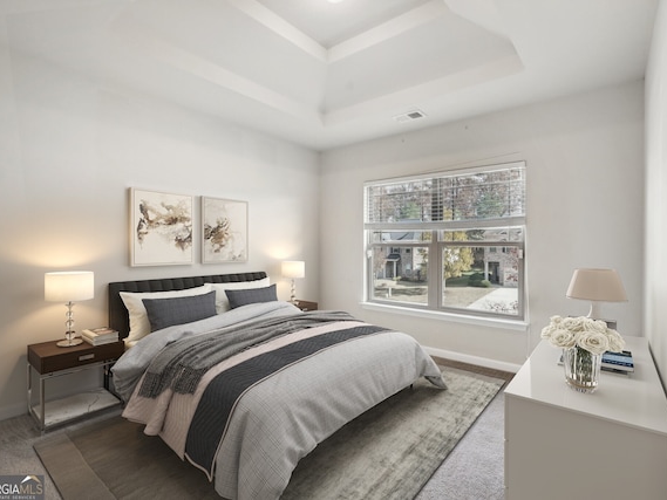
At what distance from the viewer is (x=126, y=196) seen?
3.25 meters

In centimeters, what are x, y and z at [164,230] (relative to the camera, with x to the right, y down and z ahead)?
(-166, -20, 348)

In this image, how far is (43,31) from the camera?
96.8 inches

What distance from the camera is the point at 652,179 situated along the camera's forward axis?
2.22 meters

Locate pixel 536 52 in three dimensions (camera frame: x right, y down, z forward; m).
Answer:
(1.50, -1.46, 2.50)

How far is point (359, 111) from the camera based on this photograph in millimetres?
3785

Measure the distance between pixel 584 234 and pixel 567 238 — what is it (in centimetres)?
13

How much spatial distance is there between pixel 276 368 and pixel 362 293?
273 cm

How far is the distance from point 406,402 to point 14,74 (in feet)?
12.9

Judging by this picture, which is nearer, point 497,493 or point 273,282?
point 497,493

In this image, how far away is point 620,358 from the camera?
167cm

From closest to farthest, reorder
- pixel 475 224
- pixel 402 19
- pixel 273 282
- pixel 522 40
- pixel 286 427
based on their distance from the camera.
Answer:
pixel 286 427, pixel 522 40, pixel 402 19, pixel 475 224, pixel 273 282

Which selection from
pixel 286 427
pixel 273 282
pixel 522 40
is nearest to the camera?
pixel 286 427

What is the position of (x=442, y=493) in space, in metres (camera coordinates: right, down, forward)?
(0.58, 1.29, 1.81)

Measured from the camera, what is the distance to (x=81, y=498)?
182cm

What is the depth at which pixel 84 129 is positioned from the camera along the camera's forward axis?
3000mm

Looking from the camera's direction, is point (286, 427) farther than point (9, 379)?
No

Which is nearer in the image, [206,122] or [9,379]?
[9,379]

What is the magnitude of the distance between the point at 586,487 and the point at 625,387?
0.49 m

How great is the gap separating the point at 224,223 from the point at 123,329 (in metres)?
1.45

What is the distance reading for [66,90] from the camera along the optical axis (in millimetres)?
2905

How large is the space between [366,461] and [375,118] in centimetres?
324

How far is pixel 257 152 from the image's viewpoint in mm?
4303
